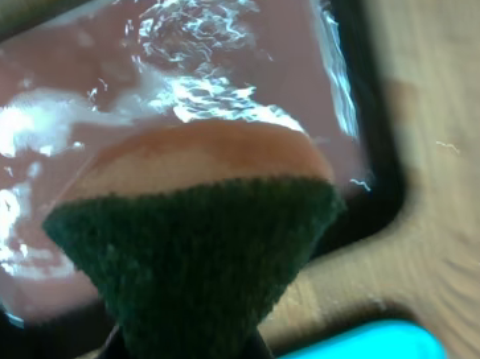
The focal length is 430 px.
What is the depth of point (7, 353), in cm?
26.5
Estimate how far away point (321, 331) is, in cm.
32.0
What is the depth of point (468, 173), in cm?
28.2
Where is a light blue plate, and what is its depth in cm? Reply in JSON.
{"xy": [389, 350], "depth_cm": 32.8}
